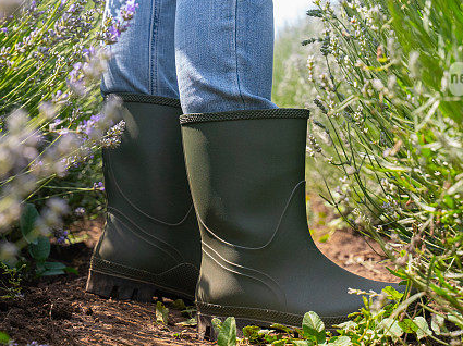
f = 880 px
Query: The green rubber boot at x=260, y=222 from the boot sole at x=259, y=323, distance? A rough figure will do.
Result: 12 cm
Query: Guess how far the boot sole at x=259, y=323 is from the lens. A rough figure will do.
Result: 109 cm
Query: Where along the depth axis is the spot at x=236, y=78, counting from the camera? A rough figure will do.
Result: 108 cm
